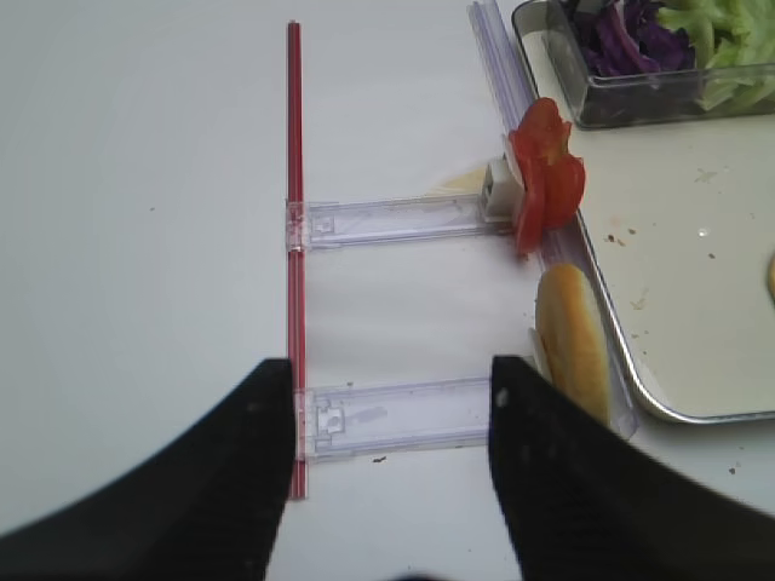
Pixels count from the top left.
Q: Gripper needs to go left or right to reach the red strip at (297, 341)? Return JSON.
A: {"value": "left"}
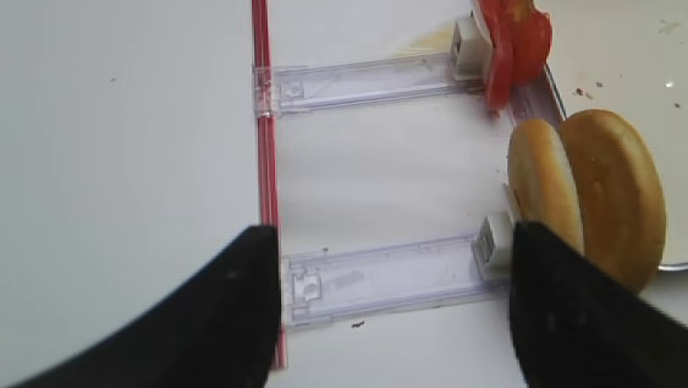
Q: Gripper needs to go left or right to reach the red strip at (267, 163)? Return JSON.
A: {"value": "left"}
